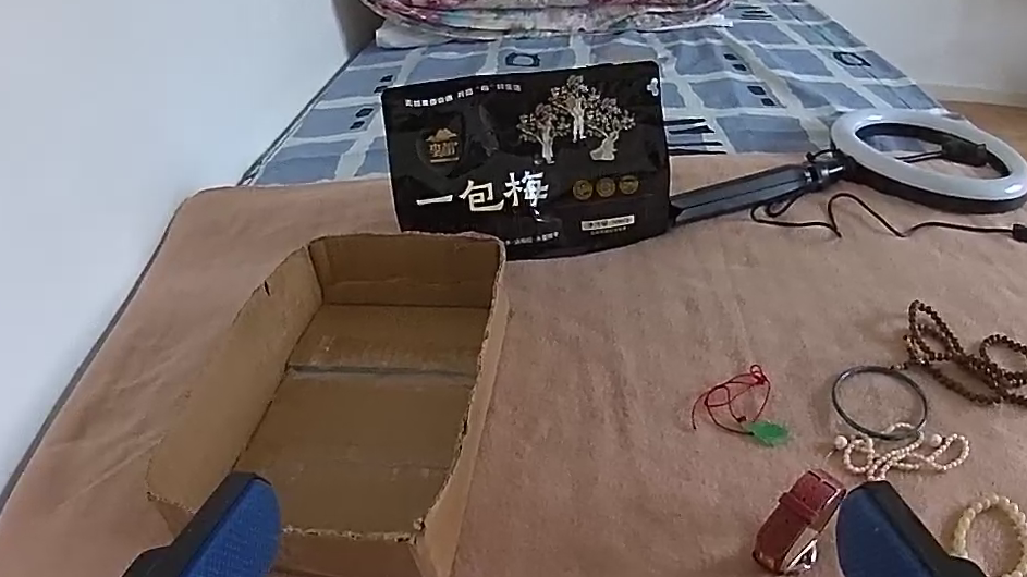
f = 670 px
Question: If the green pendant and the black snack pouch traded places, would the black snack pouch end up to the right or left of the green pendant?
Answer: Right.

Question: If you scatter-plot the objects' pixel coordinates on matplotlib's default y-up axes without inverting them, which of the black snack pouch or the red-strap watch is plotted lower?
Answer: The black snack pouch.

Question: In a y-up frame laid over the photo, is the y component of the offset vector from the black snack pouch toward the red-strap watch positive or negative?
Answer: Negative.

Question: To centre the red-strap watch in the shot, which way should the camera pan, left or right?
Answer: Right.

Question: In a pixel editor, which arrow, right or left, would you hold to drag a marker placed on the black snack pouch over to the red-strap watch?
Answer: Right.

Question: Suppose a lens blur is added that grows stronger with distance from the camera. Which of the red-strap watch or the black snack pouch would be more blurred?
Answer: The black snack pouch.

